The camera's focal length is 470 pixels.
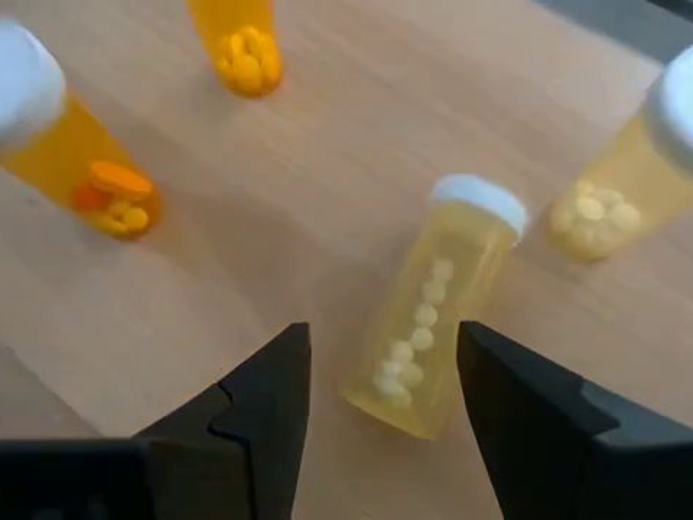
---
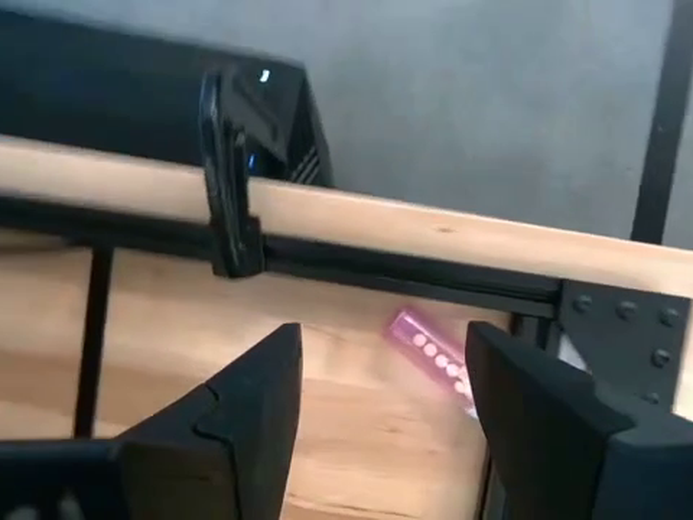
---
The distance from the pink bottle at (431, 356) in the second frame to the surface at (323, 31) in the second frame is 99 centimetres.
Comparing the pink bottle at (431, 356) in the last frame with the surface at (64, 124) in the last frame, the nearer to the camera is the pink bottle at (431, 356) in the last frame.
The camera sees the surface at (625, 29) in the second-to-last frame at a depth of 17 centimetres.
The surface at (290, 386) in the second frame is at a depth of 9 centimetres.
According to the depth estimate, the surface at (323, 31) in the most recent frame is 105 centimetres from the camera.
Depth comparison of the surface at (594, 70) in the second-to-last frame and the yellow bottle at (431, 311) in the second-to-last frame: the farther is the surface at (594, 70) in the second-to-last frame.
